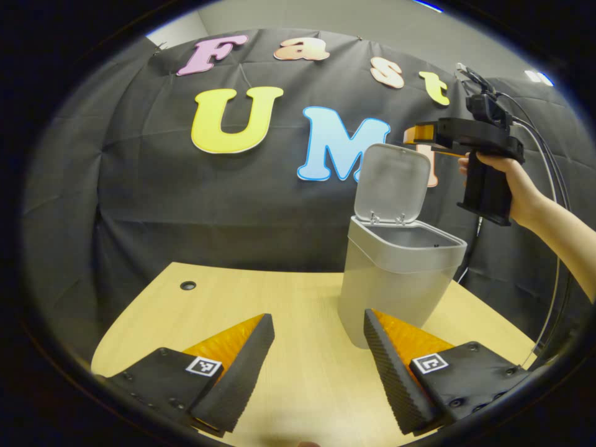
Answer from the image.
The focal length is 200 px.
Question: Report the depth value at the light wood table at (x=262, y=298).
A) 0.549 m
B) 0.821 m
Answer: A

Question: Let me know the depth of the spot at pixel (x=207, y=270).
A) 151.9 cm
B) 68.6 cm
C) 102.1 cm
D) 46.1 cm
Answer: B

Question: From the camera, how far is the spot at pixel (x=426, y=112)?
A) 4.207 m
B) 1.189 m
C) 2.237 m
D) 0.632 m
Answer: D

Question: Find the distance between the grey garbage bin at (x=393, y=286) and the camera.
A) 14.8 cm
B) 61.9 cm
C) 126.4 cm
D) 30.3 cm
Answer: D

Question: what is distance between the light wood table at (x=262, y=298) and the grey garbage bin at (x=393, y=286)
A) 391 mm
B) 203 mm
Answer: A

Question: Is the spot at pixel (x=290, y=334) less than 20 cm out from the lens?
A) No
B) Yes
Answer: A

